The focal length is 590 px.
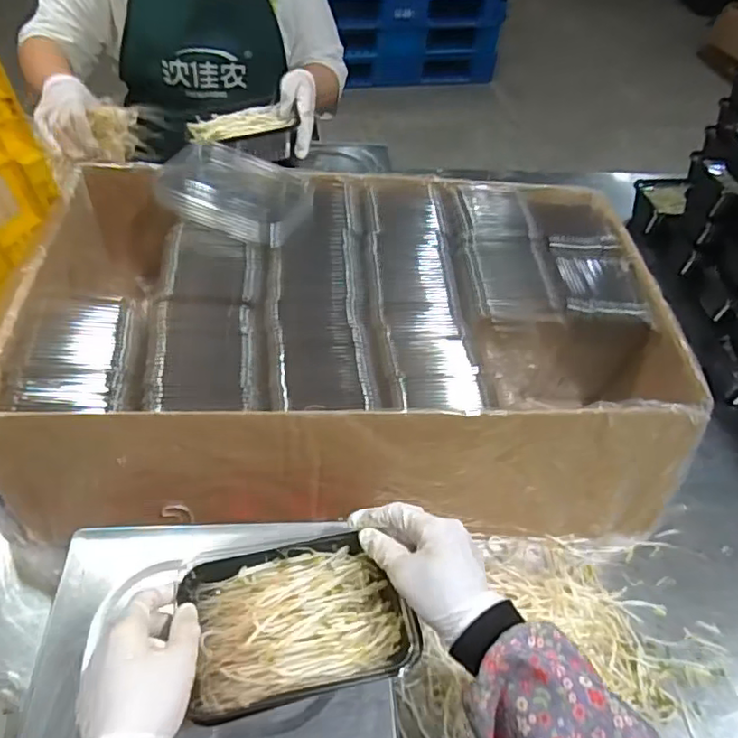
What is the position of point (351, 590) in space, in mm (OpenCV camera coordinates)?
(-14, 185, 491)

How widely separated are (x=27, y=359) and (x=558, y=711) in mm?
568

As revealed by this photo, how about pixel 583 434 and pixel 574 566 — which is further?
pixel 574 566

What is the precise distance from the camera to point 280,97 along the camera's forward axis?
0.984 m

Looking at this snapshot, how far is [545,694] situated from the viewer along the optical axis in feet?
1.255

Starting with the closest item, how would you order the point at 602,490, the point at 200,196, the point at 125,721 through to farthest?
the point at 125,721 → the point at 602,490 → the point at 200,196

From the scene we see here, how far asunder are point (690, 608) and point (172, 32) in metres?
1.185

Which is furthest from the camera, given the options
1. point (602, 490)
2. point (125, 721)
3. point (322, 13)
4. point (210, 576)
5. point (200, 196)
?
point (322, 13)

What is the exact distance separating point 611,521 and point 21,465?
0.647 m

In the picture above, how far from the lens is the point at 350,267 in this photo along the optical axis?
0.736 metres

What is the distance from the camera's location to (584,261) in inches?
30.38

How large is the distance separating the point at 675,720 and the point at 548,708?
330mm

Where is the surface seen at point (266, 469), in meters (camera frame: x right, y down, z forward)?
(-0.104, 0.102, 0.602)

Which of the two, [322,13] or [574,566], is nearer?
[574,566]

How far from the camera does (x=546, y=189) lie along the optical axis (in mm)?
849

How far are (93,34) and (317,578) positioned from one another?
1.055m

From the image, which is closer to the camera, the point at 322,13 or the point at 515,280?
the point at 515,280

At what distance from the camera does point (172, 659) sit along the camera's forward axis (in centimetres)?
39.4

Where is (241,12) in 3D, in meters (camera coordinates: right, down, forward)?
(-0.224, -0.630, 1.064)

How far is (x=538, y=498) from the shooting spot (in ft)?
2.211

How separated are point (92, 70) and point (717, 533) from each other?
1.272m

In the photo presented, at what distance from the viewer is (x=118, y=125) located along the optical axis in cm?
88.6

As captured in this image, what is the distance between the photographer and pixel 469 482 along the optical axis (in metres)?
0.644
